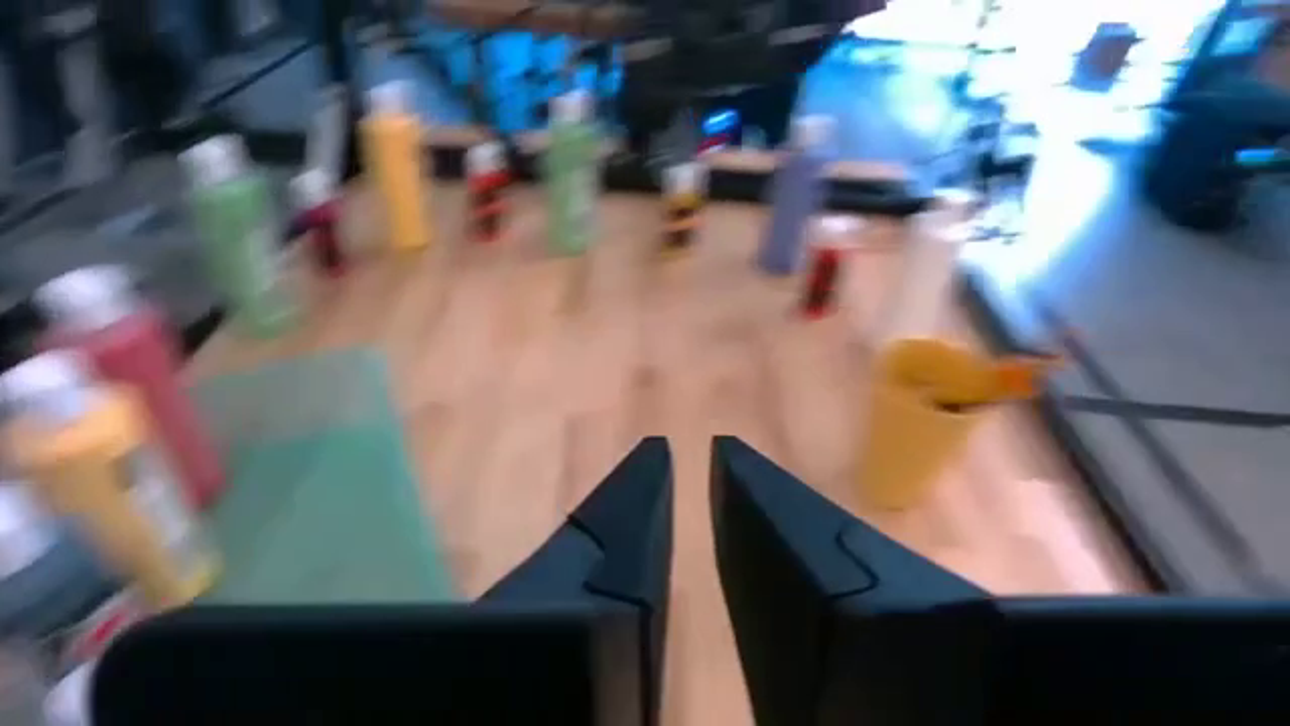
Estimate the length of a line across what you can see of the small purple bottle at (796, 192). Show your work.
Actual span ≈ 16.6 cm
Opposite edges: (781, 273), (812, 115)
Span in pixels = √((812 - 781)² + (273 - 115)²) = 161 px
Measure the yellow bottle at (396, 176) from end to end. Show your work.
Actual span ≈ 16.3 cm
Opposite edges: (387, 84), (403, 248)
Span in pixels = √((403 - 387)² + (248 - 84)²) = 165 px
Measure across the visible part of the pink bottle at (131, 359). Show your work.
Actual span ≈ 13.5 cm
Opposite edges: (55, 279), (211, 442)
Span in pixels = √((211 - 55)² + (442 - 279)²) = 226 px
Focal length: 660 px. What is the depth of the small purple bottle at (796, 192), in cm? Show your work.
Distance = focal length × actual span / span in pixels = 660 × 16.6 / 161 = 68.0 cm
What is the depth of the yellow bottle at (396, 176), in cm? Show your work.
Distance = focal length × actual span / span in pixels = 660 × 16.3 / 165 = 65.2 cm
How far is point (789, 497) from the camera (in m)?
0.081
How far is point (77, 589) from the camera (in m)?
0.243
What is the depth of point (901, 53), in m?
4.200
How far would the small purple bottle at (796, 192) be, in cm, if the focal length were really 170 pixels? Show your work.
Distance = focal length × actual span / span in pixels = 170 × 16.6 / 161 = 17.5 cm
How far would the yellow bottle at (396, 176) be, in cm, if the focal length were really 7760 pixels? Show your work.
Distance = focal length × actual span / span in pixels = 7760 × 16.3 / 165 = 766.6 cm
